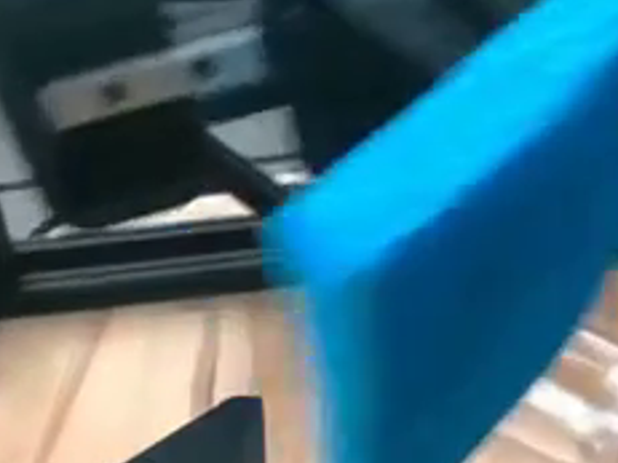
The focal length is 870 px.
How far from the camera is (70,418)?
479 mm

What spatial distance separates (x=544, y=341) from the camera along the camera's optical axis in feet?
0.43

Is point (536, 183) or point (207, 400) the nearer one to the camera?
point (536, 183)

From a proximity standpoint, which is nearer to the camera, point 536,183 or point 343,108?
point 536,183

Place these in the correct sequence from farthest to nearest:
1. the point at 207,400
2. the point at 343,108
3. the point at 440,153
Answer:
the point at 207,400, the point at 343,108, the point at 440,153

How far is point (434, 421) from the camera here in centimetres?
12.0

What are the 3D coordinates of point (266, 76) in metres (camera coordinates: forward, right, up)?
(0.206, -0.009, 0.036)

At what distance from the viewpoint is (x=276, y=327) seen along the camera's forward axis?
21.12 inches

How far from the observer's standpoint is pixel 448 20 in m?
0.19

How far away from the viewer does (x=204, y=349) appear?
0.53 meters

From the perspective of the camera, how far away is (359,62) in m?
0.19

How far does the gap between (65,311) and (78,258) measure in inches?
1.68

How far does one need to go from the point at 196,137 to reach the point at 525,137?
0.418ft

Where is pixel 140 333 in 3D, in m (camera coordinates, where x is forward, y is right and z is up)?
(0.548, -0.103, -0.064)

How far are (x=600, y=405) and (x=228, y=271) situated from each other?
0.26m

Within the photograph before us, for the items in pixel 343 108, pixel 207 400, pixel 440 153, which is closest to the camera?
pixel 440 153

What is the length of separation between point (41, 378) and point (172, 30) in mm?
356

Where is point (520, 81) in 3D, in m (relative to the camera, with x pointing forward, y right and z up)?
(0.112, 0.028, 0.019)

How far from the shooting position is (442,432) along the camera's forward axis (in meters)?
0.12

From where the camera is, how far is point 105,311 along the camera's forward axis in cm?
57.7

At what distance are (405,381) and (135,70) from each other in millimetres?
126

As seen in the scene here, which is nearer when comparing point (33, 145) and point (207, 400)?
point (33, 145)
